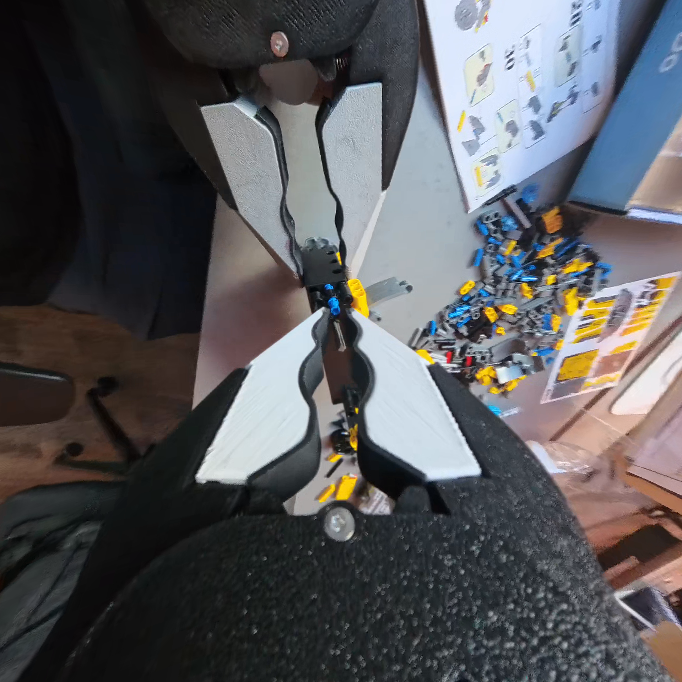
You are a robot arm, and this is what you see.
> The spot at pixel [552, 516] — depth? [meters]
~0.057 m
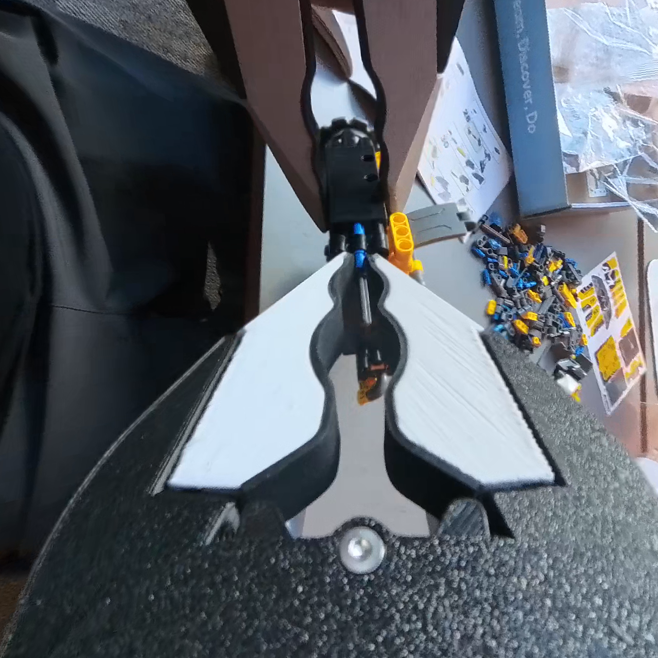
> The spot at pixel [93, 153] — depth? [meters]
~0.309 m
